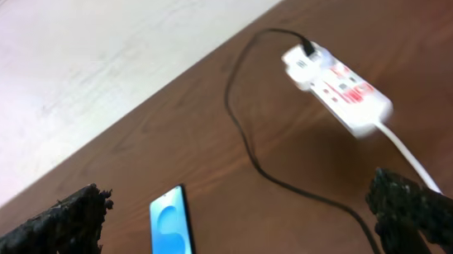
With respect to the gripper tips, the lateral displacement of the phone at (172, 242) is 0.08 m to the left.
Along where the gripper points, the separation between its tips and the phone is 0.21 m.
